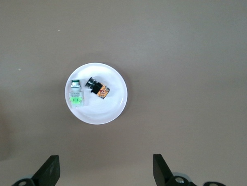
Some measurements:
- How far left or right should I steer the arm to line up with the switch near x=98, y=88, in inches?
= 1.4 to the left
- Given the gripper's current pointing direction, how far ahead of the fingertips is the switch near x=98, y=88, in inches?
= 11.9
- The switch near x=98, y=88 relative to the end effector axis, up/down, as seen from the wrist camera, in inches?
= 2.3 up
